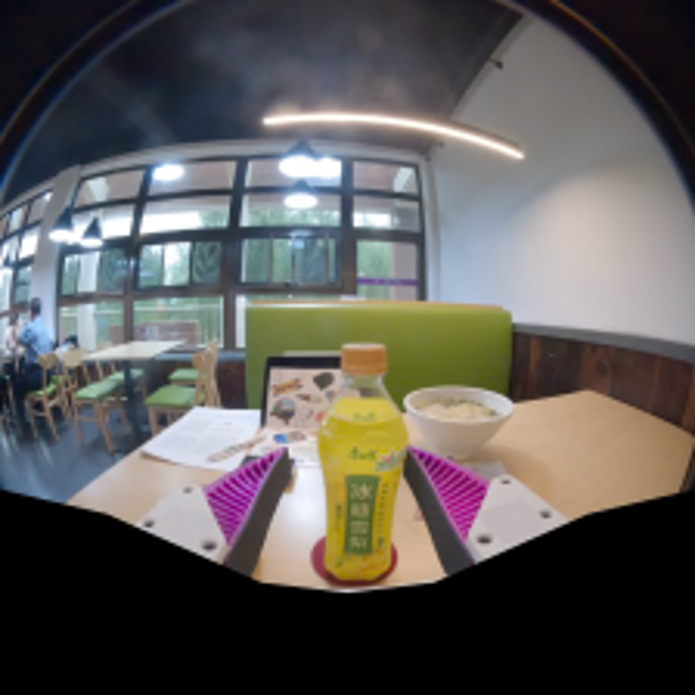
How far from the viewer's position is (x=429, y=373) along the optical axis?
1.393 meters

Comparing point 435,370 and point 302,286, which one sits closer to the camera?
point 435,370

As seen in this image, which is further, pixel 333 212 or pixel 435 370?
pixel 333 212

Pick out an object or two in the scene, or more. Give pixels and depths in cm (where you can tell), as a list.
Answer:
- pale table [606,451]
- white bowl [460,408]
- round red coaster [321,563]
- green booth seat [389,336]: 137.8 cm
- seated person [29,336]

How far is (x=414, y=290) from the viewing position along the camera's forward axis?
330.2cm

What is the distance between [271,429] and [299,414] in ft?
0.243

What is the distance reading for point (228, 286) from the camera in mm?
2799

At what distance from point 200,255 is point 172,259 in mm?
377

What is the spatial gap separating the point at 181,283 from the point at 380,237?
7.958 feet

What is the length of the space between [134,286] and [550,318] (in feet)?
13.025

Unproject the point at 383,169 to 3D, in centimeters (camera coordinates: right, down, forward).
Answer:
(43.8, -228.1, 293.6)

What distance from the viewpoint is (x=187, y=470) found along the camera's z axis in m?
0.374

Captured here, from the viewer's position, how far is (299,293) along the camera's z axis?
2.995 meters

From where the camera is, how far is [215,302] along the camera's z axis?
2.790 meters

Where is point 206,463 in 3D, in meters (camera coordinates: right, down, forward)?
(-0.256, 0.211, 0.403)

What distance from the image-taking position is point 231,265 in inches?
108.96

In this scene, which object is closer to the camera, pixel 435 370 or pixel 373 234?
pixel 435 370

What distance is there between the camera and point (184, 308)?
2.699 m
